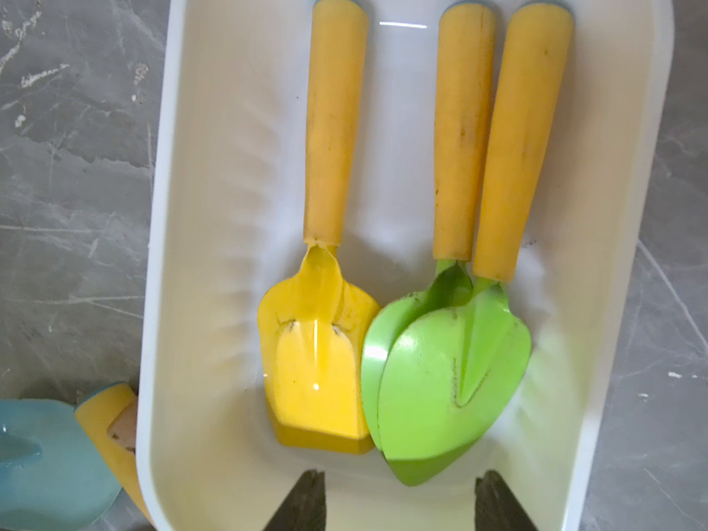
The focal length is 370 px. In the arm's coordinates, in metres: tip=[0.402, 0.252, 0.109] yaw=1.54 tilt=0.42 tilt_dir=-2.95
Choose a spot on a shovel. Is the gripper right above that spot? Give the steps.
Shovel: at (456, 362)
Where the gripper would land: (410, 395)
Offset right in the image ≈ 0.020 m
Offset up in the image ≈ 0.016 m
Image right, in the arm's axes = (cos(yaw), sin(yaw)) = (cos(1.54), sin(1.54)) = (0.031, 1.000)
Image up, in the arm's axes = (-sin(yaw), cos(yaw)) = (-1.000, 0.031)
Move = offset right × image right + offset up × image up = 0.020 × (0.031, 1.000) + 0.016 × (-1.000, 0.031) = (-0.015, 0.020) m
Target = tip + move = (0.402, 0.252) + (-0.015, 0.020) = (0.387, 0.272) m
Distance to move = √((-0.015)² + 0.020²) = 0.025 m
Lined up (within 0.02 m)? 0.025 ≥ 0.02, so no
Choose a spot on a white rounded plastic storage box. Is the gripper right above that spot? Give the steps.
White rounded plastic storage box: at (217, 471)
Where the gripper would land: (410, 395)
Offset right in the image ≈ -0.088 m
Offset up in the image ≈ -0.035 m
Image right, in the arm's axes = (cos(yaw), sin(yaw)) = (cos(1.54), sin(1.54)) = (0.031, 1.000)
Image up, in the arm's axes = (-sin(yaw), cos(yaw)) = (-1.000, 0.031)
Move = offset right × image right + offset up × image up = -0.088 × (0.031, 1.000) + (-0.035) × (-1.000, 0.031) = (0.032, -0.089) m
Target = tip + move = (0.402, 0.252) + (0.032, -0.089) = (0.434, 0.163) m
Distance to move = √(0.032² + (-0.089)²) = 0.095 m
Lined up (within 0.02 m)? 0.095 ≥ 0.02, so no
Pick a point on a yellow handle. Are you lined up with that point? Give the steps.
Yellow handle: at (540, 30)
Where the gripper would land: (410, 395)
Offset right in the image ≈ 0.048 m
Offset up in the image ≈ 0.139 m
Image right, in the arm's axes = (cos(yaw), sin(yaw)) = (cos(1.54), sin(1.54)) = (0.031, 1.000)
Image up, in the arm's axes = (-sin(yaw), cos(yaw)) = (-1.000, 0.031)
Move = offset right × image right + offset up × image up = 0.048 × (0.031, 1.000) + 0.139 × (-1.000, 0.031) = (-0.138, 0.052) m
Target = tip + move = (0.402, 0.252) + (-0.138, 0.052) = (0.264, 0.304) m
Distance to move = √((-0.138)² + 0.052²) = 0.147 m
Lined up (within 0.02 m)? 0.147 ≥ 0.02, so no
